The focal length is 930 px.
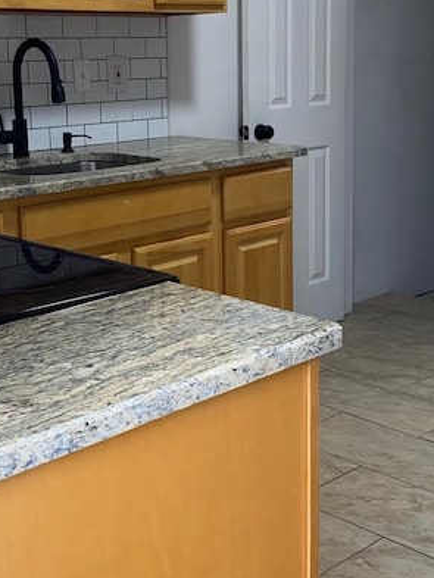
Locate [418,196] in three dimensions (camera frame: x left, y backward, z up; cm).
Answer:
(-111, -513, 51)

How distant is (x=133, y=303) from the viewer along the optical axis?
4.28ft

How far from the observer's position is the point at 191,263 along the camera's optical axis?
10.6 feet

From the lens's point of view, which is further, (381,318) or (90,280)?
(381,318)

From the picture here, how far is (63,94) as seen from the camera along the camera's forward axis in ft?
10.9

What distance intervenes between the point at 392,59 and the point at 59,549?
4227mm

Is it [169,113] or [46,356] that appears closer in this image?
[46,356]

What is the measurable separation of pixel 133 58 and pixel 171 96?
0.25 m

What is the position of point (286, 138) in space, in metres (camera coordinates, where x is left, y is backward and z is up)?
(-0.30, -4.07, 0.66)

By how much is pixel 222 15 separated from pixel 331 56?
619 millimetres

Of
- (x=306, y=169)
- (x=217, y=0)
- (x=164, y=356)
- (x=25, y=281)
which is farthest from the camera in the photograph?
(x=306, y=169)

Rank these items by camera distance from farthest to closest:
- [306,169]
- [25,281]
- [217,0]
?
1. [306,169]
2. [217,0]
3. [25,281]

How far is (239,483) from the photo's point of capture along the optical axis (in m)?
1.15

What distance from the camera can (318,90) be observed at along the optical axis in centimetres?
419

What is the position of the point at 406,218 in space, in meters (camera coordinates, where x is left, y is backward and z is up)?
(-1.02, -5.05, 0.39)

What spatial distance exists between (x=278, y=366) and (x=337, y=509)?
5.62ft

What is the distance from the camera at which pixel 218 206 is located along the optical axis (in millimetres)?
3277

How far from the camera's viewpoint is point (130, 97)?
3663 millimetres

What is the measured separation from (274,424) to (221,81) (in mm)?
2979

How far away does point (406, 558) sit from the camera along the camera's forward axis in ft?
8.11

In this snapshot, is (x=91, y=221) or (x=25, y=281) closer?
(x=25, y=281)

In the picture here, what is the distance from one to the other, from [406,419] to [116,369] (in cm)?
247

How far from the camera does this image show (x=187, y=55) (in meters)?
3.81
